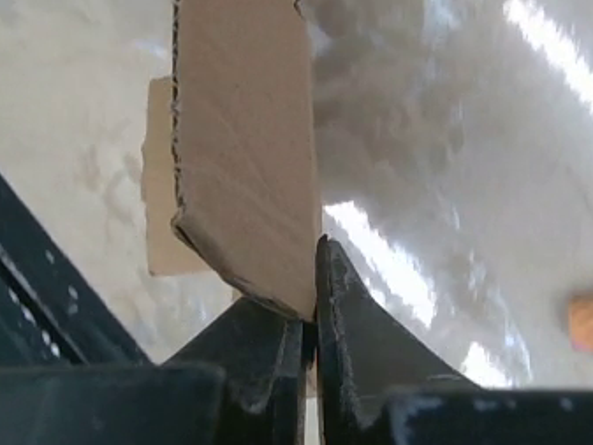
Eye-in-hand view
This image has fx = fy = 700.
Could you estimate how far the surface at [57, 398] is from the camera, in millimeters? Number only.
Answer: 34
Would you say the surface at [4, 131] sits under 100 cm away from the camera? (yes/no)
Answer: Yes.
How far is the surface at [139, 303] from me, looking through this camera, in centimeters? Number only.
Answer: 39.0
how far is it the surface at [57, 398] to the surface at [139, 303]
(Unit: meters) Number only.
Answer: 0.366
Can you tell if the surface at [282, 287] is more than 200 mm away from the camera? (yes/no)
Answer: No.
